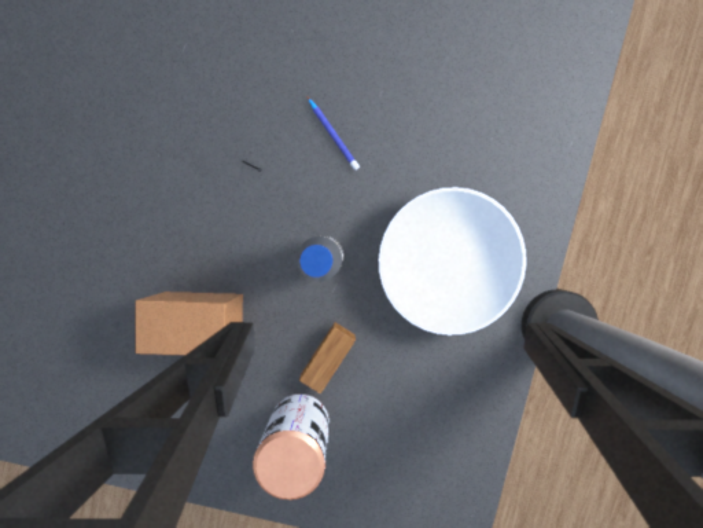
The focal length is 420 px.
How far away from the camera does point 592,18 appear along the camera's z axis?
0.517m

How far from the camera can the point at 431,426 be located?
54.8 cm

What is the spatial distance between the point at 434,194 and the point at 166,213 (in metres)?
0.329

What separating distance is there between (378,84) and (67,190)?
406mm

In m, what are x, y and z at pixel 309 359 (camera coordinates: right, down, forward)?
(-0.054, 0.122, 0.541)

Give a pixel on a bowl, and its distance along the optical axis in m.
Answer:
[452,260], 0.530 m

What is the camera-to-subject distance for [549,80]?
521 millimetres

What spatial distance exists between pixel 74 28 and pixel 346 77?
1.098 feet

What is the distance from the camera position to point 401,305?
1.638ft

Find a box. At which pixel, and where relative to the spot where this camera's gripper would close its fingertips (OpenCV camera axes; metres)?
[183,319], offset (-0.193, 0.041, 0.342)

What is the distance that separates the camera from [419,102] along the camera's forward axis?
20.55 inches

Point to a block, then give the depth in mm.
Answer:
[327,358], 509 mm

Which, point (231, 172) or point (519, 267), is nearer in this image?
point (519, 267)

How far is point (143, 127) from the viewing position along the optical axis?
522 mm

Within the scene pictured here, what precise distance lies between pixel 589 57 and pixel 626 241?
118.9 centimetres

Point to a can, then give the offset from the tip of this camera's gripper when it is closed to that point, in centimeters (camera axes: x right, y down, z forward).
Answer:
(293,448), offset (-7.1, 17.0, 31.8)

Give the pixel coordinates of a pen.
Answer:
(334, 135)

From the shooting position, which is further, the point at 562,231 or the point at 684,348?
the point at 684,348

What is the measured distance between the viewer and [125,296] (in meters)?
0.534

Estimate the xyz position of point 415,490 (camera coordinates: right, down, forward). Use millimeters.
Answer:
(83, 295, 553)

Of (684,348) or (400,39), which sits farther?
(684,348)

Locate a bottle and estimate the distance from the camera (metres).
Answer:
[320,257], 0.394 metres

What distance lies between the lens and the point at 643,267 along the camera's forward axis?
1491 mm
